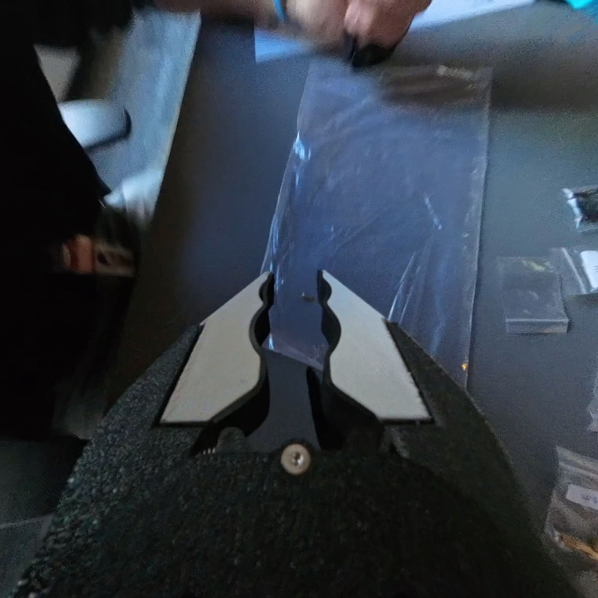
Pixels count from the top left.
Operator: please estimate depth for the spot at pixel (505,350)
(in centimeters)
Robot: 18.6
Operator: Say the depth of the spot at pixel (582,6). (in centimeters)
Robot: 23.7
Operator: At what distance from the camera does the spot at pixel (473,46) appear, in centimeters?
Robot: 24.8
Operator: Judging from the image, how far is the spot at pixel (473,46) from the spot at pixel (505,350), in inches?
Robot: 11.6
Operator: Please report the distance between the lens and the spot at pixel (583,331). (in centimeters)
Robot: 18.3
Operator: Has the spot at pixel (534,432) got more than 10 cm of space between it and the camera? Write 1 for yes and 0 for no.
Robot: 1
